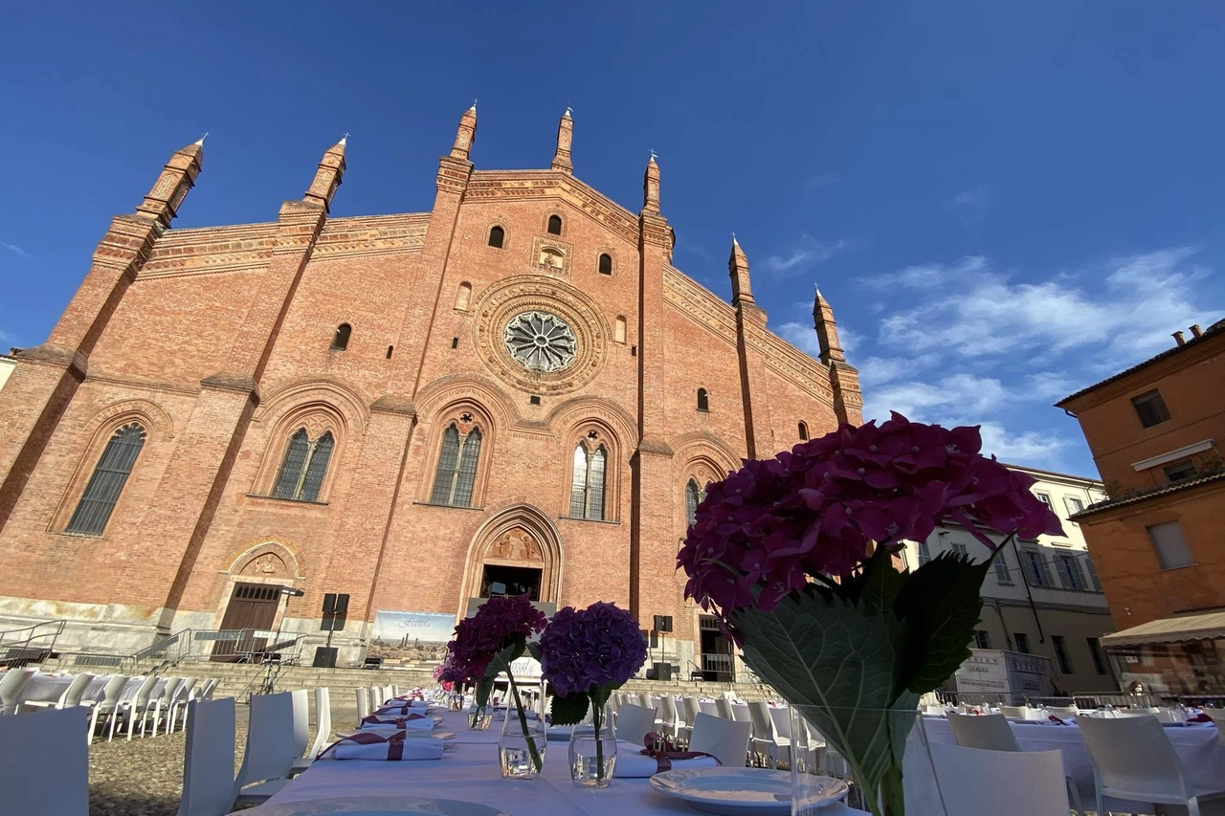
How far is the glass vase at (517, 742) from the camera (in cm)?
218.6
